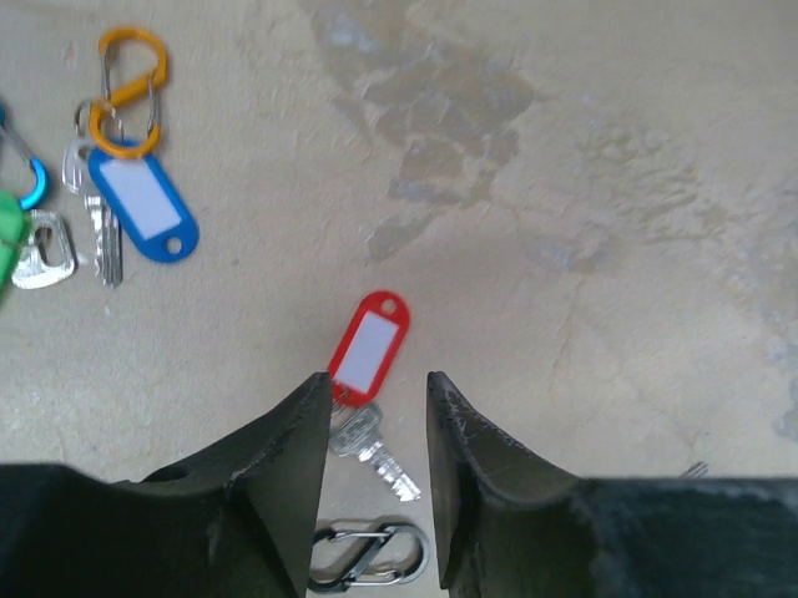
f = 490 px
If the photo were read like a map with north at the top, which of the red-tagged key located at (369, 345) or the blue hook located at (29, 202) would be further south?
the red-tagged key
Would the left-right distance between the blue hook and the orange clip start shrinking if the blue hook rolled toward the right of the picture?
yes
If the wrist camera rolled 180 degrees about its lens axis, on which side of the blue hook would the red-tagged key located at (369, 345) appear, right or left?
left
If the gripper must move away from the orange clip, should it shift left or right in this view?
right
If the wrist camera rolled 180 degrees about its lens axis, on which side of the blue-tagged key located at (142, 198) would the silver carabiner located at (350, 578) appear, left or right?
left
Which side of the blue-tagged key located at (142, 198) would I tap, right or left as seen in the image, to move it farther from the red-tagged key located at (369, 345)?
right
